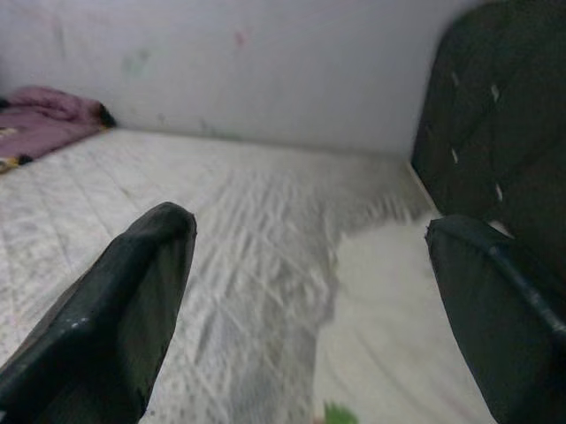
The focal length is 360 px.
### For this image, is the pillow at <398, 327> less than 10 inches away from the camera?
No.

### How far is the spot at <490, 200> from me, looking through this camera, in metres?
0.749 metres.

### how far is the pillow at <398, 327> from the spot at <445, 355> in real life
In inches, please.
2.1 inches.

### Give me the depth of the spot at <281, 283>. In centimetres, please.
71.0 centimetres.

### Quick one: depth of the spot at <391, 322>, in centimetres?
41.4 centimetres.

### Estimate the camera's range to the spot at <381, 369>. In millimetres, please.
367 millimetres.

